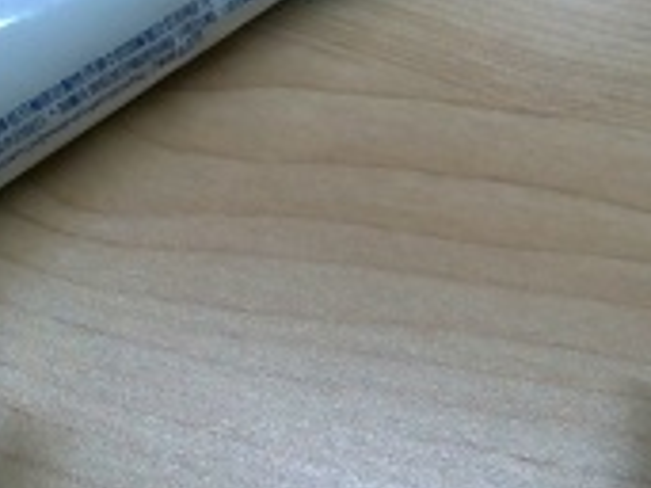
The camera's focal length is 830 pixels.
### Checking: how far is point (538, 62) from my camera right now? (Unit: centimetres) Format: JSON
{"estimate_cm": 13.6}

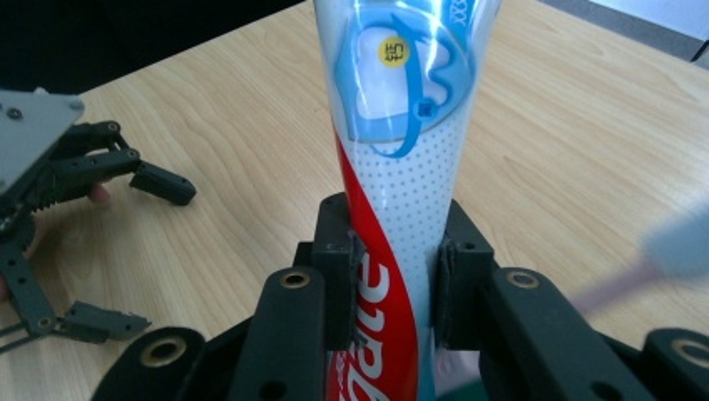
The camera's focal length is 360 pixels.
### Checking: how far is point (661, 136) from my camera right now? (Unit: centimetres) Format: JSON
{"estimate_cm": 27.5}

